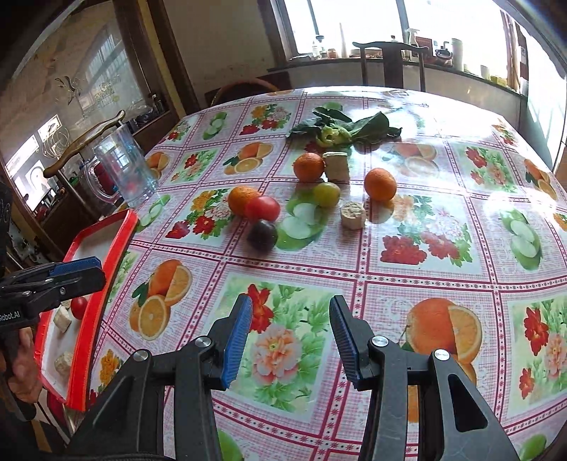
- greater camera distance (the red tomato seen at 262,208, the table seen at 425,269): The red tomato.
- the green fruit seen at 326,193 physical width: 27 millimetres.
- gripper opening for the dark plum seen at 262,235: 25 millimetres.
